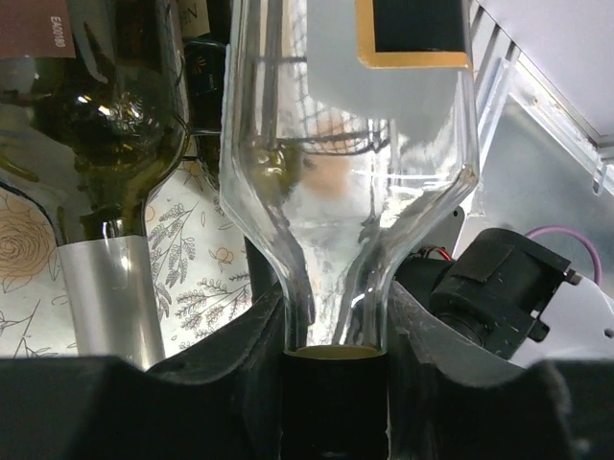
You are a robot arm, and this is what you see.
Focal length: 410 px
Q1. what depth is the spot at x=339, y=198 at
Give it in inches.
A1. 4.1

Q2. Which is closer: the spot at x=523, y=253, the spot at x=418, y=172?
A2. spot at x=418, y=172

Q3. Estimate the distance from the camera to the spot at x=576, y=263. Give it in inches.
A3. 19.9

Q4. Find the depth of the spot at x=238, y=344. Give it in inches.
A4. 3.3

